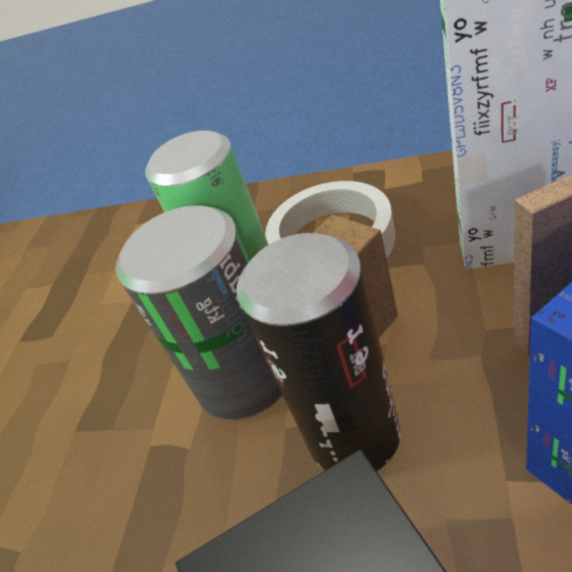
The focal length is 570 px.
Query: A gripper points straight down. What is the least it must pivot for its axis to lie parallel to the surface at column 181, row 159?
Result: 90 deg
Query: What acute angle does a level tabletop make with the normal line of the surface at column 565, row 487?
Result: 0 deg
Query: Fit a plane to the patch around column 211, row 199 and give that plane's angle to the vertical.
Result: 0 deg
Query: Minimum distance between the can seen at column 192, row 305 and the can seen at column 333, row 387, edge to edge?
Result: 3 centimetres
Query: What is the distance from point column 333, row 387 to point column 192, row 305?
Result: 8 centimetres
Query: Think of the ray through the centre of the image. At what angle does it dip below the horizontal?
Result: 42 deg
